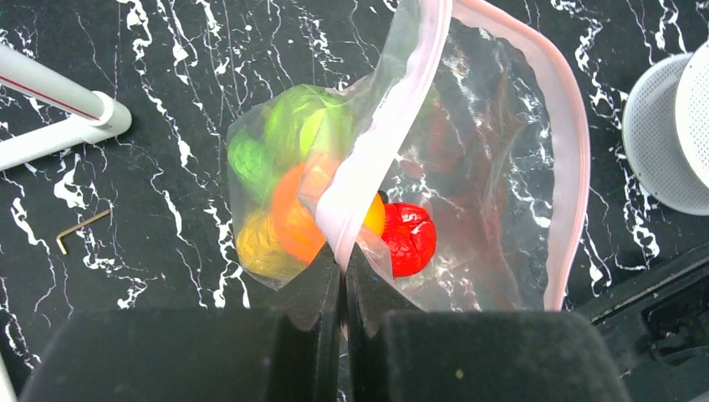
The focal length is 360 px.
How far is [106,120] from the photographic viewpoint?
0.336 m

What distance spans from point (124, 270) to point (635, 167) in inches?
23.23

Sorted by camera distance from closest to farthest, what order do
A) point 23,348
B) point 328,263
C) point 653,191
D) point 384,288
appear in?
point 384,288 → point 328,263 → point 23,348 → point 653,191

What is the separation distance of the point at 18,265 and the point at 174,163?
0.188 m

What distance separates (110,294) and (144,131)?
175mm

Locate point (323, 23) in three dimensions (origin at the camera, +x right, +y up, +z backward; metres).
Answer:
(-0.028, 0.204, -0.407)

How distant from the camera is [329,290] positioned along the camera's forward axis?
0.094 meters

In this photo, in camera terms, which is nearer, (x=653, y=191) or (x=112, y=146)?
(x=112, y=146)

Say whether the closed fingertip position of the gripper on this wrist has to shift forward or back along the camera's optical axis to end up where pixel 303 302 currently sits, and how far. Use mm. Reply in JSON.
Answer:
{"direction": "back", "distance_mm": 67}

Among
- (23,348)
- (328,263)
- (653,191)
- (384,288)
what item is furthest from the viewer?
(653,191)

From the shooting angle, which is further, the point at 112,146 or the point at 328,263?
the point at 112,146

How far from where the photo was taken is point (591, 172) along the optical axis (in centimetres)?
42.6

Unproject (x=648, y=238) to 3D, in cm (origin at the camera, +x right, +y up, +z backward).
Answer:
(36.0, -4.0, -42.7)

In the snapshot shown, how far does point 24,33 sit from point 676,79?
2.306 feet

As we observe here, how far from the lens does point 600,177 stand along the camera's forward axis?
16.78 inches

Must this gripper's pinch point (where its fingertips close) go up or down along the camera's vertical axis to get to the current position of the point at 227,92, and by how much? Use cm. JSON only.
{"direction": "up", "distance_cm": 14.0}

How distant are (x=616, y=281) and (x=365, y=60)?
39.1 centimetres

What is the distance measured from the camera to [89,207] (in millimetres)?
377

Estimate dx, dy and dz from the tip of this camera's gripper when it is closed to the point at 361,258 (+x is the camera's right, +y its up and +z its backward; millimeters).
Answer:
(7, 0, 31)

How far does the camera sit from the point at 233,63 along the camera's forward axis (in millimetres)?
397

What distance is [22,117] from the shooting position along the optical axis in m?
0.375

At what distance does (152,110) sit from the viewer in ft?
1.270

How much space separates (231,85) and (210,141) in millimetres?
66

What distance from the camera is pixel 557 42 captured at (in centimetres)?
43.0

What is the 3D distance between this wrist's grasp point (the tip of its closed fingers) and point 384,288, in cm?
5.8

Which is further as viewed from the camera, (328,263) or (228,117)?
(228,117)

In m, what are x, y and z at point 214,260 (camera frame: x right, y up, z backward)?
(-0.142, -0.059, -0.384)
